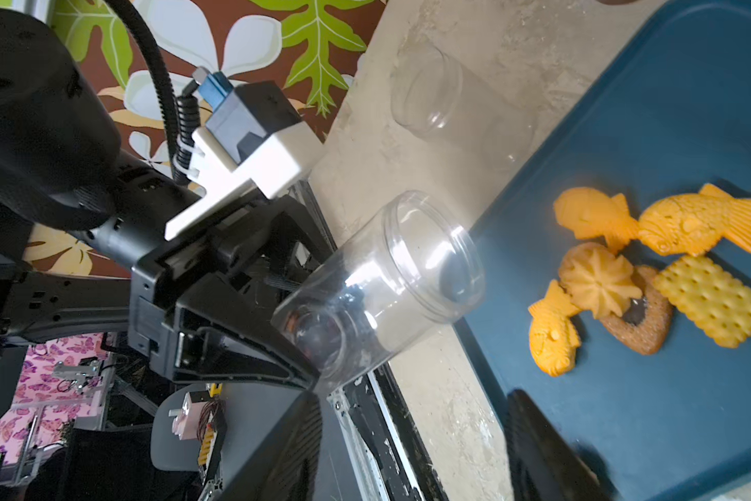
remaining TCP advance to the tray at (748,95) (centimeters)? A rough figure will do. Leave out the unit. 16
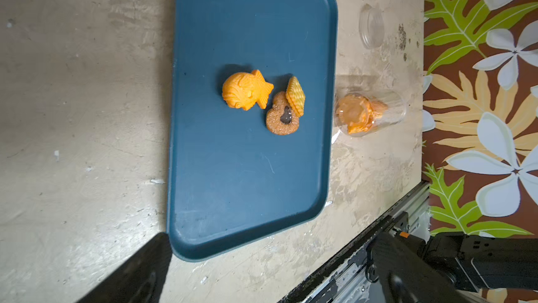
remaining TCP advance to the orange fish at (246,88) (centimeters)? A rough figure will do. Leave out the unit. 14
